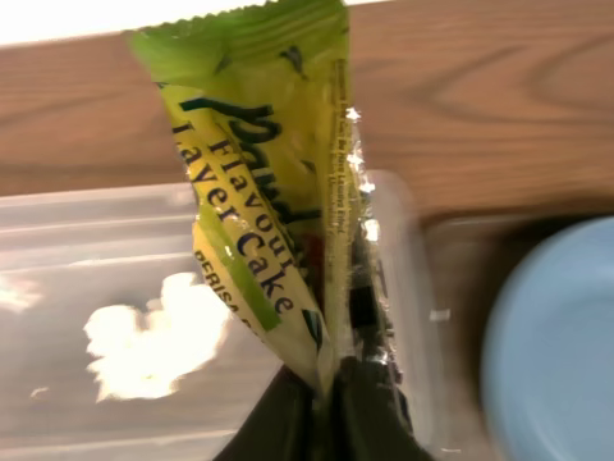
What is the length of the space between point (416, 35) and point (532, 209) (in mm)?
173

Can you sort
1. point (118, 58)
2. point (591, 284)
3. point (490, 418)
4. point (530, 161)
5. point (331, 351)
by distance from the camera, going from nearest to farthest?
point (331, 351), point (490, 418), point (591, 284), point (530, 161), point (118, 58)

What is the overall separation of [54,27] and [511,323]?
1.391 feet

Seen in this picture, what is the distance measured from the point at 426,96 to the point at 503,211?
0.109 metres

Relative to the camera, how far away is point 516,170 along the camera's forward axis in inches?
12.07

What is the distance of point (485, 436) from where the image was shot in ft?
0.825

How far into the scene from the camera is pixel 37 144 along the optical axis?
12.95 inches

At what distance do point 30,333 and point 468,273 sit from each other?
29.9 centimetres

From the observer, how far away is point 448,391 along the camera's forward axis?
26.0cm

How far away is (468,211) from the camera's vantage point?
0.978ft

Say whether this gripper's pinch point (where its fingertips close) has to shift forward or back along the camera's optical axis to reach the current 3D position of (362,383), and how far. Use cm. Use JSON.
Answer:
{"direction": "back", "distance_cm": 1.9}

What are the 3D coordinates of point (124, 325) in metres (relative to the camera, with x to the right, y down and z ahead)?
(-0.113, 0.059, 0.260)

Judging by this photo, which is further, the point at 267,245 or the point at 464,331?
the point at 464,331

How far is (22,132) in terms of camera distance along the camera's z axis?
33.3 cm

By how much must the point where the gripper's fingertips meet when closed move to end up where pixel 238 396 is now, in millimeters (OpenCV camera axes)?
(-45, 71, 168)

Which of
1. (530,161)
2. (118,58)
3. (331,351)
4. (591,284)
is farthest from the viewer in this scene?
(118,58)

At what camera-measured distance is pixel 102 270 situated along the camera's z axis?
0.956ft

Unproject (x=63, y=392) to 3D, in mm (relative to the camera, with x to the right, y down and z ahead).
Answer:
(-156, 104, 267)

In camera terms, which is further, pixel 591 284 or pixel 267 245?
pixel 591 284

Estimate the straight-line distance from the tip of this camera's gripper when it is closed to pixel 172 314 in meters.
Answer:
0.196

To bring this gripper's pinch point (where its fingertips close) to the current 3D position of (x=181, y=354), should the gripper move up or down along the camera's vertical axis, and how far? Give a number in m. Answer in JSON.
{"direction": "down", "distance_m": 0.043}

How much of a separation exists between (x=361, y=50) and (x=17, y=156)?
0.940 ft

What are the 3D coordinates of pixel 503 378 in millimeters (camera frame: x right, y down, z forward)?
(126, 95, 261)

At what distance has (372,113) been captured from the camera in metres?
0.326

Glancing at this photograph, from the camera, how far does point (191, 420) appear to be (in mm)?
259
